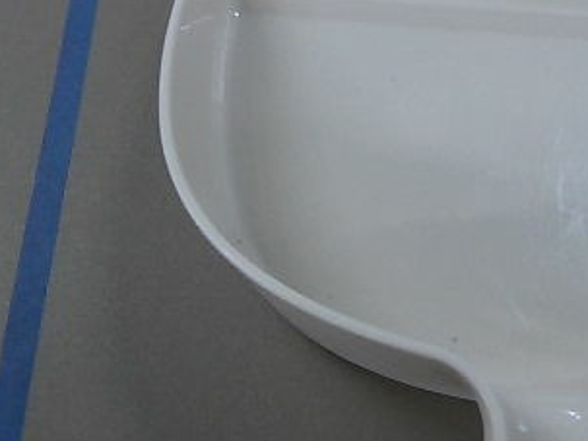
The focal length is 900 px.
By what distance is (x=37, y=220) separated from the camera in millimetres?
299

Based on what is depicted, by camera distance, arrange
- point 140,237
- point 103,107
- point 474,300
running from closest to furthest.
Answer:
point 474,300
point 140,237
point 103,107

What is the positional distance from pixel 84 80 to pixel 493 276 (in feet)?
0.51

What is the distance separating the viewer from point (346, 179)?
0.962ft

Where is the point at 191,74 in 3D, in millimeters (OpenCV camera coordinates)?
(-33, -47, 297)

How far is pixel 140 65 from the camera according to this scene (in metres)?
0.32

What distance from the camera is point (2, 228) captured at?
11.75 inches

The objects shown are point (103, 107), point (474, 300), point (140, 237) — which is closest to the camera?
point (474, 300)

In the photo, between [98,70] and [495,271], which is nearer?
[495,271]

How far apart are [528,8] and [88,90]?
0.514 feet

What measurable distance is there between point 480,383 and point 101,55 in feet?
0.63

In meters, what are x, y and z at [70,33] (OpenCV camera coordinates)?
(-0.079, -0.066, 0.328)

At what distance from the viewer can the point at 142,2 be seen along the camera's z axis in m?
0.33

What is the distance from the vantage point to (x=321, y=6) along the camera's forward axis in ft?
1.05

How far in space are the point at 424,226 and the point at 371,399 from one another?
0.06 metres

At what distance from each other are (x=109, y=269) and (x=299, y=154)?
0.225ft

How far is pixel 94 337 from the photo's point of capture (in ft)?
0.92

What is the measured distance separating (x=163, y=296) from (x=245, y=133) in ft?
0.20

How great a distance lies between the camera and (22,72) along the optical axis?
0.32m

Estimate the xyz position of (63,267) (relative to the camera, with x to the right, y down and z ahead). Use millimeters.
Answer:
(-70, 14, 291)

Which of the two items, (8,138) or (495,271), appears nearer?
(495,271)

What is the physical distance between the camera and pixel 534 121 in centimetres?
29.5
